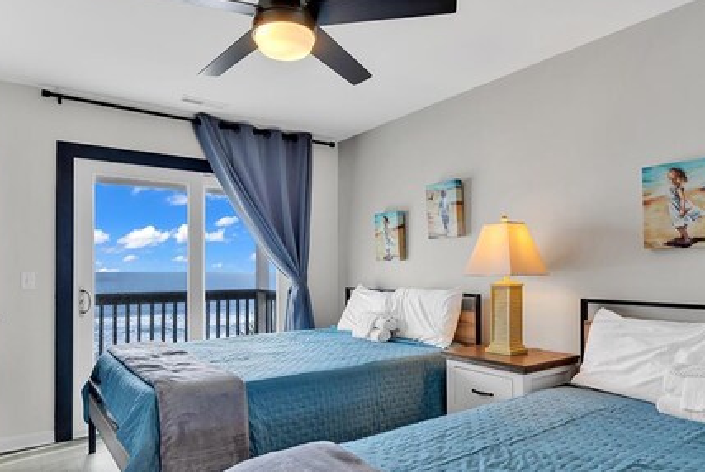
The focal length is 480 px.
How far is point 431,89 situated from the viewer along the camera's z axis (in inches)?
141

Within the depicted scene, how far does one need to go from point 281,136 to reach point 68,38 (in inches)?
77.8

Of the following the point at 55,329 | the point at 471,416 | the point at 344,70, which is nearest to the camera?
the point at 471,416

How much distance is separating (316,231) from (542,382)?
2792 millimetres

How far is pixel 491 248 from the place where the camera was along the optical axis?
110 inches

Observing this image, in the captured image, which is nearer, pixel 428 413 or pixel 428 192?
pixel 428 413

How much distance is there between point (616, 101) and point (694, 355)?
1.40m

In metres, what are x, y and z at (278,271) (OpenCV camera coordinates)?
(-0.72, 0.35, 4.65)

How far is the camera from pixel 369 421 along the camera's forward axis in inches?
101

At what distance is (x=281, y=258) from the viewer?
442cm

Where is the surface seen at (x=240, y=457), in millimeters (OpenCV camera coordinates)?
(-512, 1016, 2159)

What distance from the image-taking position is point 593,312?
8.92ft

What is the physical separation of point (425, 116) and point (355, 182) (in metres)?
1.06

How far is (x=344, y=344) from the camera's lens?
10.9 feet

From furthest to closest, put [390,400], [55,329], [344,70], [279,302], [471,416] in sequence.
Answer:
[279,302], [55,329], [390,400], [344,70], [471,416]

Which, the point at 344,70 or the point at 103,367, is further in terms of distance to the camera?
the point at 103,367

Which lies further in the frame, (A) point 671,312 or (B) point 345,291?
(B) point 345,291

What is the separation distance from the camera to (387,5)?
5.96ft

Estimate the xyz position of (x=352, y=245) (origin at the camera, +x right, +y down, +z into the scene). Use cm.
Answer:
(0, 10, 479)

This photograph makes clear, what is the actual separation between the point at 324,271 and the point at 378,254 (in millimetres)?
734

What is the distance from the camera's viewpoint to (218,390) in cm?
219

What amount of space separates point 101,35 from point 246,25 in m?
0.83

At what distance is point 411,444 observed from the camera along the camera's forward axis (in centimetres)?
160
